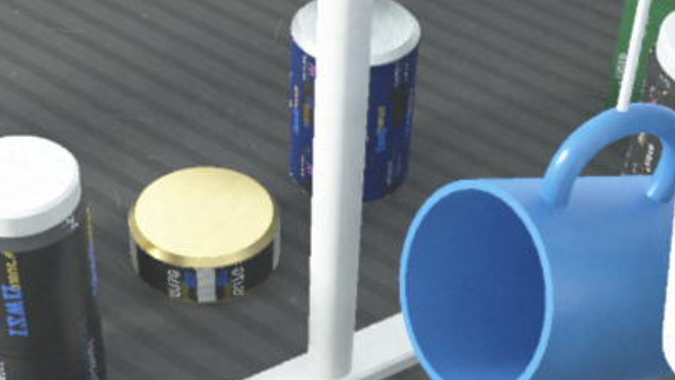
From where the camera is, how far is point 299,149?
33.35 inches

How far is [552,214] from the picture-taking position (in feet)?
1.506

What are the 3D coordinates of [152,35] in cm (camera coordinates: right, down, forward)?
(-12.9, -10.7, 99.1)

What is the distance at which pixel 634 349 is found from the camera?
0.477 metres

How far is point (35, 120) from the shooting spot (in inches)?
35.94

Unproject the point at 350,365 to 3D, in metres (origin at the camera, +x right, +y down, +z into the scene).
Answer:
(0.007, 0.092, 0.736)

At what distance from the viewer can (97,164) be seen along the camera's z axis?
0.882 metres

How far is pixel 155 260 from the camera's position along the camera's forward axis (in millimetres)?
775

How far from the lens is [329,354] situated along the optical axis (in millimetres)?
720

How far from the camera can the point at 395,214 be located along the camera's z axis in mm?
855

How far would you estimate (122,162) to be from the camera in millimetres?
884
